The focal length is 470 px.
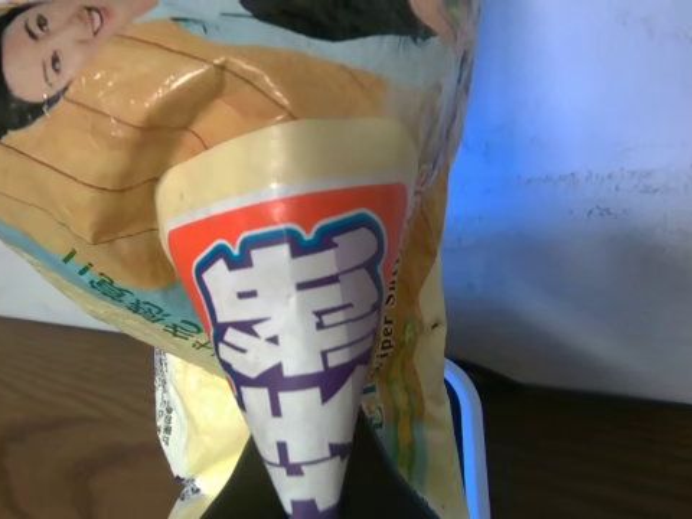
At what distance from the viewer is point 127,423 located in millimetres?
303

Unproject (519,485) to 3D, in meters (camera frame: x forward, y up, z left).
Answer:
(0.236, -0.110, -0.084)

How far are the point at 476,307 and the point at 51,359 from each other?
333 millimetres

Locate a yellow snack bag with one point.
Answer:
(278, 216)

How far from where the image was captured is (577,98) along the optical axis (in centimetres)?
14.4

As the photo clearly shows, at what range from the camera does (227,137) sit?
65mm

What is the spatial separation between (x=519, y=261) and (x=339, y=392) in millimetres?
148

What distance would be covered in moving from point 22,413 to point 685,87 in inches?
16.51

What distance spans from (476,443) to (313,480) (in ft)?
0.384

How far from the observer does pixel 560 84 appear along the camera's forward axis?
14.1 centimetres

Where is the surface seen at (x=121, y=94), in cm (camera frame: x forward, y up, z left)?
(6.3, 2.3, 3.2)

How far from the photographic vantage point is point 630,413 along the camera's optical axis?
249 millimetres

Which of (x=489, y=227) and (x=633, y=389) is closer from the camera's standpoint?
(x=489, y=227)

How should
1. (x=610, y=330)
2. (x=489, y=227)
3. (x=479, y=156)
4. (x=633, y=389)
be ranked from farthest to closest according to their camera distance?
(x=633, y=389)
(x=610, y=330)
(x=489, y=227)
(x=479, y=156)

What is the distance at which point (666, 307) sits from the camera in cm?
20.0

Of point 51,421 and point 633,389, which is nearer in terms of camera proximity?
point 633,389

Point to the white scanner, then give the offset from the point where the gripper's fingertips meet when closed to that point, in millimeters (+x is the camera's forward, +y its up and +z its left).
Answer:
[467,434], offset (77, -28, -52)

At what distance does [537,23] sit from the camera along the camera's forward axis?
13.0 centimetres

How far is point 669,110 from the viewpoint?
14.1cm
